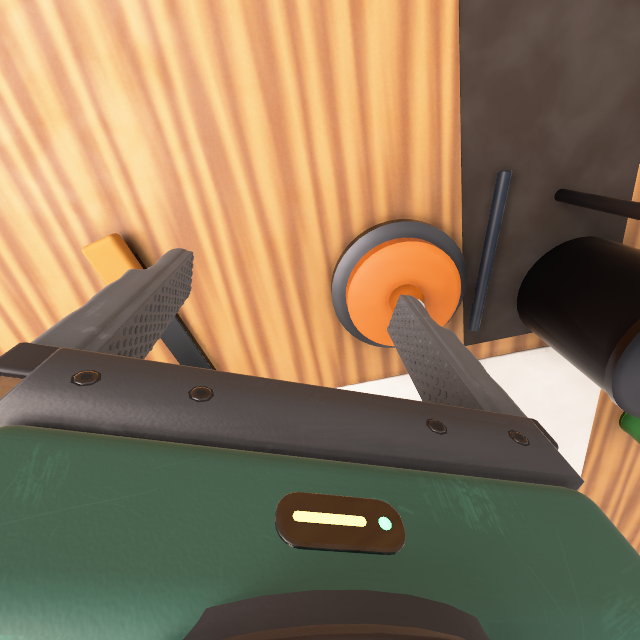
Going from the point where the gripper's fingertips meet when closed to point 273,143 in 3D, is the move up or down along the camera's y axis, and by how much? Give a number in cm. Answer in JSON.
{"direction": "up", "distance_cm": 11.6}

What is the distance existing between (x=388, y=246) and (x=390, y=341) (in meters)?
0.085

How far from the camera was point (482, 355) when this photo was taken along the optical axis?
0.349 metres

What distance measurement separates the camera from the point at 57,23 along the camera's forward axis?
0.214 m

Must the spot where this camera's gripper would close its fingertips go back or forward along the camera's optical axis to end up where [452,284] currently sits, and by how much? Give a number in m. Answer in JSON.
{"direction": "forward", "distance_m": 0.093}

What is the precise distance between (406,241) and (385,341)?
8.9cm

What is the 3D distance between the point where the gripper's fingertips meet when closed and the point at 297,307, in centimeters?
13.0

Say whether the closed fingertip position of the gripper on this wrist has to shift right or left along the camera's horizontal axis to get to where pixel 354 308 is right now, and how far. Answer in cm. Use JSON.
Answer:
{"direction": "right", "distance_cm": 4.1}

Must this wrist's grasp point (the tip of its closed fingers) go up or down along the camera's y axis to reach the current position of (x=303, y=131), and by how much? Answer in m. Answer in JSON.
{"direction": "up", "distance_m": 0.124}

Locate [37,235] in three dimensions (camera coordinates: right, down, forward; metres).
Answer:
(-0.228, -0.068, 0.274)

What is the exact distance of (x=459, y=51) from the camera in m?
0.230

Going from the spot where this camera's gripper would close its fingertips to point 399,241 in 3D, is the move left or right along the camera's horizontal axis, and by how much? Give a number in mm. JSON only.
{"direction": "right", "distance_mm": 75}

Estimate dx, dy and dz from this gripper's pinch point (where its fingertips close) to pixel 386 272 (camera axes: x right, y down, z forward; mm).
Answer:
(65, -24, 86)

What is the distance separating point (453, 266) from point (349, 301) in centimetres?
8.8

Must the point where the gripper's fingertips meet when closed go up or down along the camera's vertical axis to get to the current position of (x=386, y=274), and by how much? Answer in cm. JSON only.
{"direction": "up", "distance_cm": 2.2}

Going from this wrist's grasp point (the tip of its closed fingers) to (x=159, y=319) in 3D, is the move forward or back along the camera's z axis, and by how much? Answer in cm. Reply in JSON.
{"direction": "back", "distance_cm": 5.3}

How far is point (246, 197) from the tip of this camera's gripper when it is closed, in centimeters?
12.5

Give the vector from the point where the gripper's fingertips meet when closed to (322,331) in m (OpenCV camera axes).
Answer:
(0.015, 0.025, 0.143)

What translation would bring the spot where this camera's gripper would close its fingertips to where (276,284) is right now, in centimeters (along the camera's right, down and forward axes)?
(-2.7, -1.7, 11.8)

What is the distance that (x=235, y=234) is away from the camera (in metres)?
0.281
